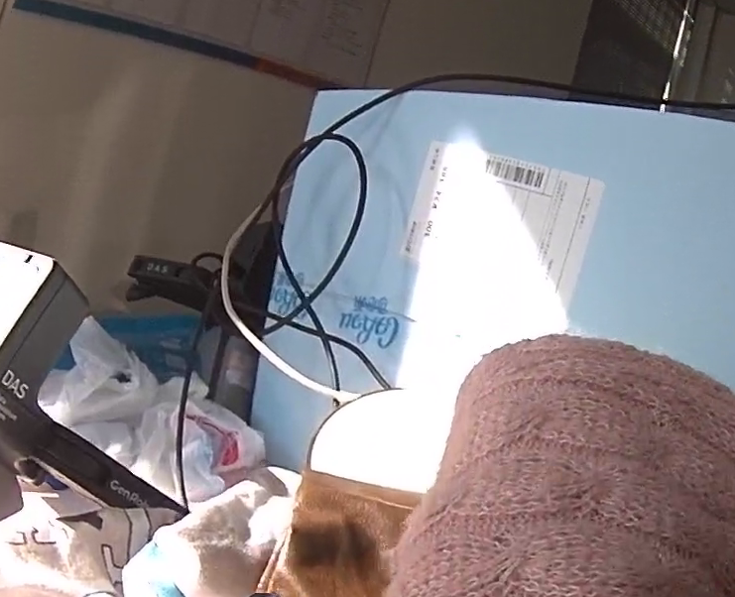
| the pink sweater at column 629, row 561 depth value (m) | 0.126 |
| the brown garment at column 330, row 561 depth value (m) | 0.225 |
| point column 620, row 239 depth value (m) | 0.351 |
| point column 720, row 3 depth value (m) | 3.873 |
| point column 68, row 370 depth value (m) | 0.533 |
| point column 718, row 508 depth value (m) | 0.149 |
